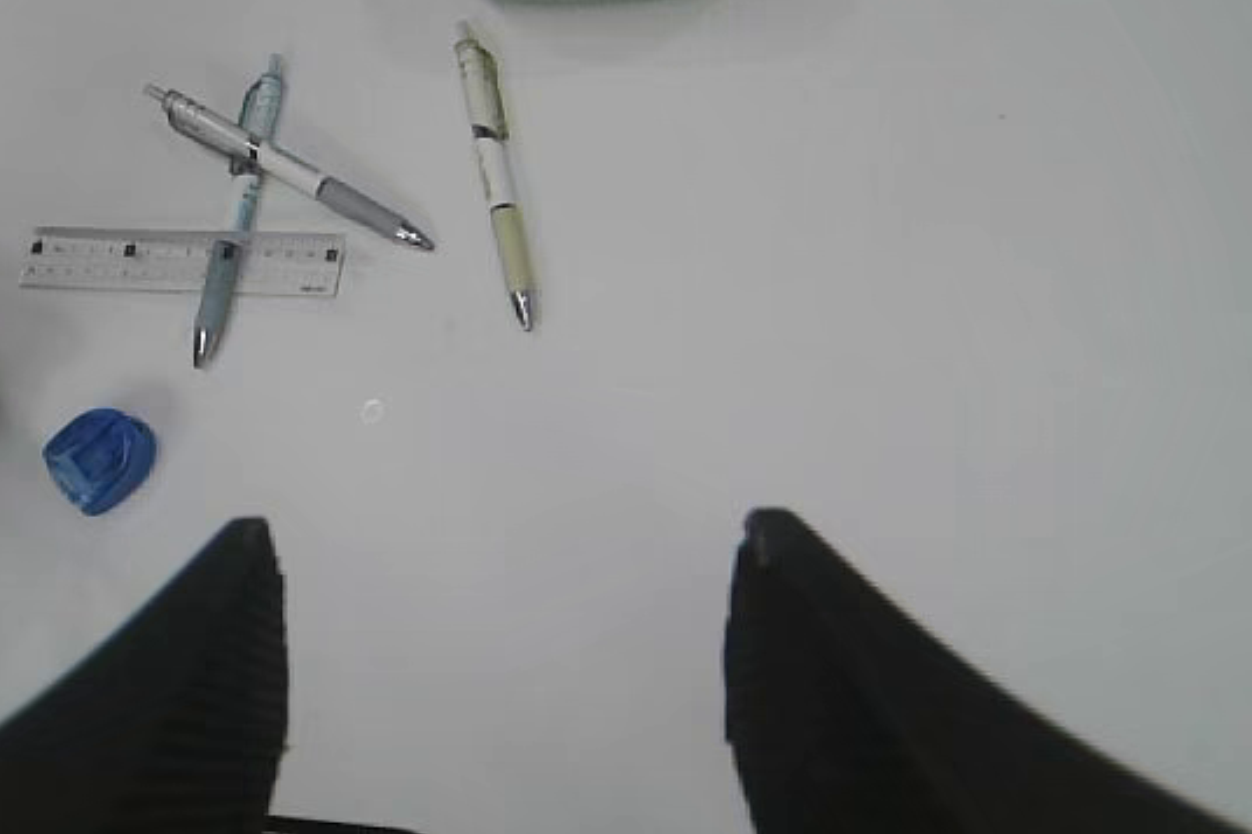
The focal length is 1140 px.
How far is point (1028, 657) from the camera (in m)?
0.405
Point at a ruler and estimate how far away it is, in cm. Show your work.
Pixel: (66, 255)
Endpoints: (181, 290), (183, 232)
Size in pixels = √((183 - 181)² + (290 - 232)²) = 58 px
Actual size ≈ 2.7 cm
Depth = focal length · actual size / size in pixels = 1140 · 2.7 / 58 = 53.1 cm
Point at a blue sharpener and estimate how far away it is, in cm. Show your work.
Pixel: (101, 454)
Endpoints: (61, 490), (142, 423)
Size in pixels = √((142 - 61)² + (490 - 423)²) = 105 px
Actual size ≈ 4.2 cm
Depth = focal length · actual size / size in pixels = 1140 · 4.2 / 105 = 45.6 cm
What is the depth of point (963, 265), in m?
0.450
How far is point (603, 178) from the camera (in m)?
0.491
